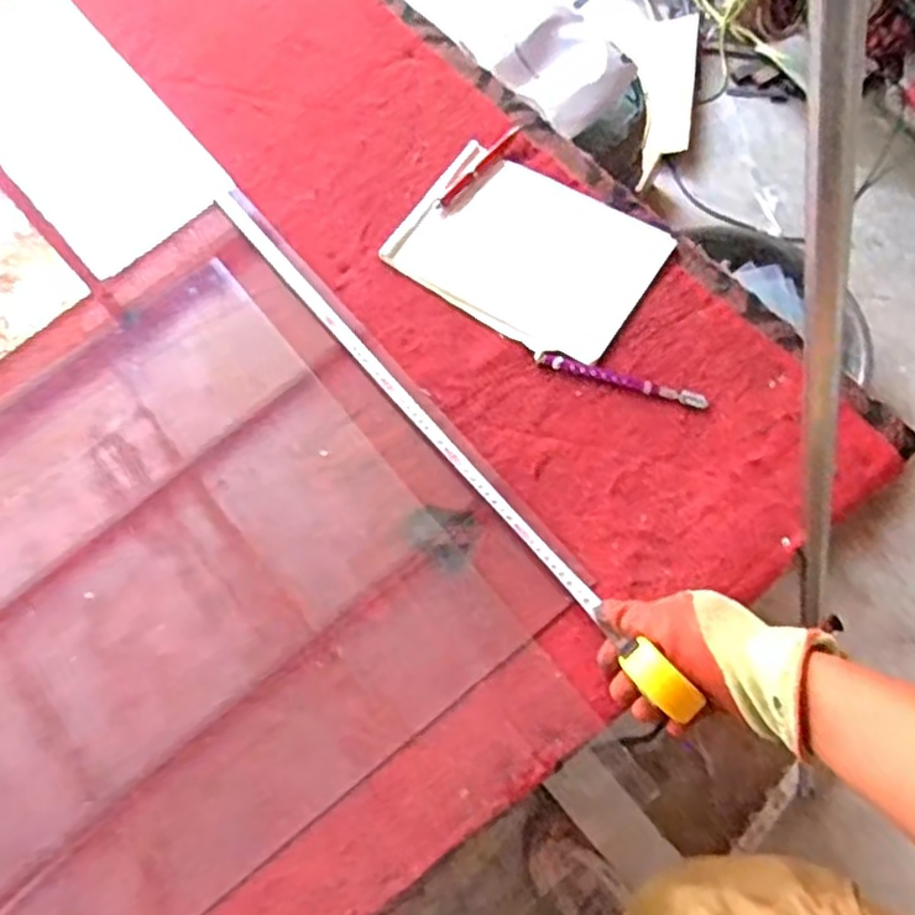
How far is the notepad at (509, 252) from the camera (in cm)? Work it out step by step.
Edge pixels: (427, 192), (632, 315)
Real span across the line of sight ≈ 24.8 cm
Span in pixels = √((632 - 427)² + (315 - 192)²) = 239 px
Focal length ≈ 790 px
Depth = focal length × real span / span in pixels = 790 × 24.8 / 239 = 82.0 cm
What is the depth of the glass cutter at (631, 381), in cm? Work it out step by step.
Edge pixels: (535, 356), (709, 405)
Real span across the line of sight ≈ 17.4 cm
Span in pixels = √((709 - 535)² + (405 - 356)²) = 181 px
Depth = focal length × real span / span in pixels = 790 × 17.4 / 181 = 75.9 cm
